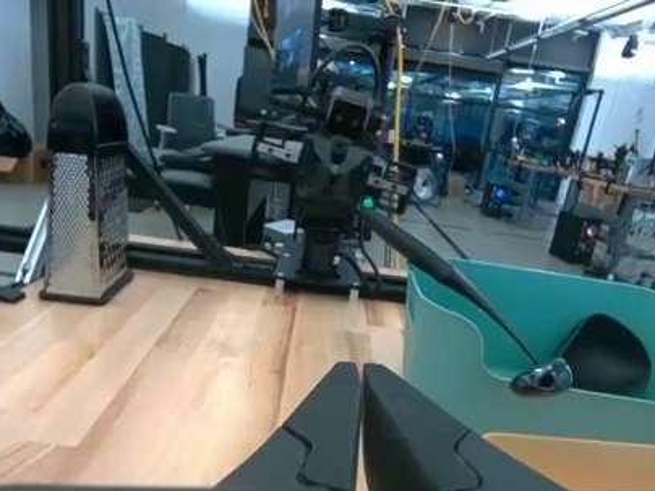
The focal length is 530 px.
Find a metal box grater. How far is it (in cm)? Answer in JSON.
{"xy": [93, 193], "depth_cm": 58.7}
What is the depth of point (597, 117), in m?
5.518
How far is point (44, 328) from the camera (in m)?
0.547
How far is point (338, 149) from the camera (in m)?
0.574
